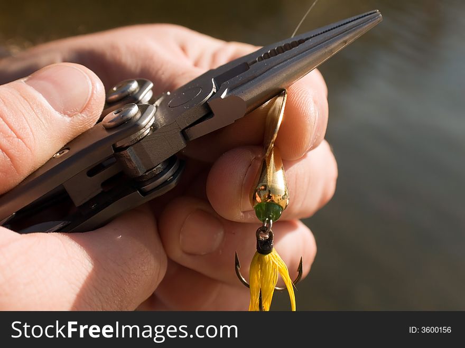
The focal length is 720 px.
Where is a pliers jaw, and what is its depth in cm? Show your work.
Position in the image: (270, 72)
Edge pixels: (186, 130), (378, 11)
Size in pixels = sqrt((378 - 186)^2 + (130 - 11)^2) = 226 px
Physical size ≈ 6.5 cm
Distance from the camera = focal length * physical size / size in pixels = 720 * 6.5 / 226 = 20.7 cm
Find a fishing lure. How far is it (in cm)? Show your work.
Position in the image: (268, 214)
Edge pixels: (265, 309), (276, 96)
Size in pixels = sqrt((276 - 265)^2 + (309 - 96)^2) = 213 px
Physical size ≈ 6.1 cm
Distance from the camera = focal length * physical size / size in pixels = 720 * 6.1 / 213 = 20.6 cm
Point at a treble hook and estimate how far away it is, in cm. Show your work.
Position in the image: (276, 287)
Edge pixels: (235, 273), (301, 278)
Size in pixels = sqrt((301 - 235)^2 + (278 - 273)^2) = 66 px
Physical size ≈ 2.0 cm
Distance from the camera = focal length * physical size / size in pixels = 720 * 2.0 / 66 = 21.8 cm
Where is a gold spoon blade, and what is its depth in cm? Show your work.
Position in the image: (273, 121)
Edge pixels: (264, 157), (285, 89)
Size in pixels = sqrt((285 - 264)^2 + (157 - 89)^2) = 71 px
Physical size ≈ 2.1 cm
Distance from the camera = focal length * physical size / size in pixels = 720 * 2.1 / 71 = 21.3 cm
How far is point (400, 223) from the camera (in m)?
0.331
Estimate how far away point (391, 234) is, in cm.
32.8
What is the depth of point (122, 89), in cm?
23.9
